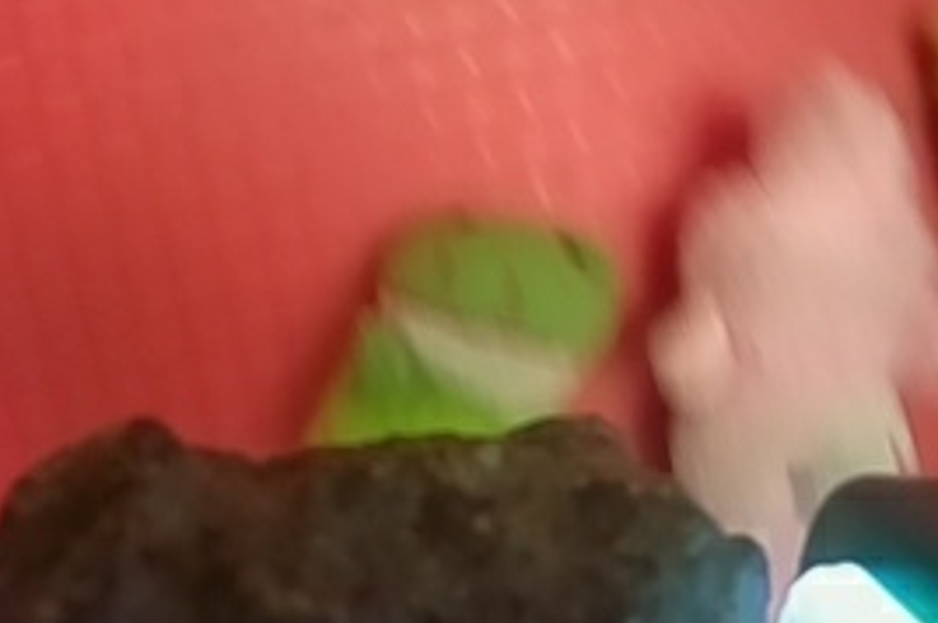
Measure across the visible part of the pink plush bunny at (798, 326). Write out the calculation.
Actual span ≈ 5.3 cm
Edge pixels: (686, 217), (909, 435)
Span in pixels = sqrt((909 - 686)^2 + (435 - 217)^2) = 312 px
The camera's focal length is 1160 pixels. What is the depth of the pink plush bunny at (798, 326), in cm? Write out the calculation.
Distance from the camera = focal length * actual span / span in pixels = 1160 * 5.3 / 312 = 19.7 cm
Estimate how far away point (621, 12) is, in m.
0.20
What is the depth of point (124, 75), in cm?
19.9
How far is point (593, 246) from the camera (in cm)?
20.1
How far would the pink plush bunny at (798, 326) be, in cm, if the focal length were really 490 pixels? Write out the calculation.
Distance from the camera = focal length * actual span / span in pixels = 490 * 5.3 / 312 = 8.3 cm
